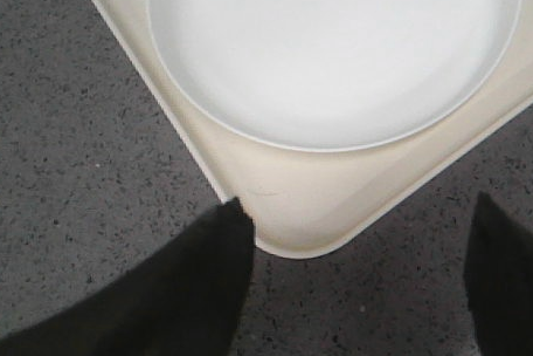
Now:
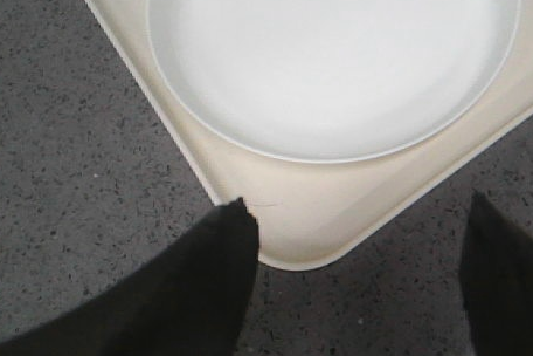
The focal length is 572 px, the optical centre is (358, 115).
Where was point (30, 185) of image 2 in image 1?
[33, 175]
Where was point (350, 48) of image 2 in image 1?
[351, 37]
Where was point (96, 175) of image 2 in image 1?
[98, 164]
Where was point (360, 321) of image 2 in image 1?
[362, 309]
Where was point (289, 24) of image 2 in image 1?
[290, 12]
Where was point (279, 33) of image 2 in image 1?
[280, 22]
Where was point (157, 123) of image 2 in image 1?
[158, 113]
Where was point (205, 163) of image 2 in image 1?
[206, 152]
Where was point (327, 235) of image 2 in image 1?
[329, 224]
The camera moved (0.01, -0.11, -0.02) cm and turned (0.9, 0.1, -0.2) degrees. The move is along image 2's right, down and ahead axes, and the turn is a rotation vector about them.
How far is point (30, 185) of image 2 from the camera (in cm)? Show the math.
Match in image 1: (33, 175)
Lens distortion: small
With the camera's turn undone = (33, 175) rotated by (-0.9, -0.1, 0.2) degrees = (31, 183)
Disparity in y = 183 - 185 = -2 px, too small to triangulate
Depth ~ 27.5 cm
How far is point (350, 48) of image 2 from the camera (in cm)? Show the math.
Match in image 1: (351, 37)
Lens distortion: small
With the camera's turn undone = (351, 37) rotated by (-0.9, -0.1, 0.2) degrees = (350, 46)
Disparity in y = 46 - 48 = -2 px, too small to triangulate
Depth ~ 29.2 cm
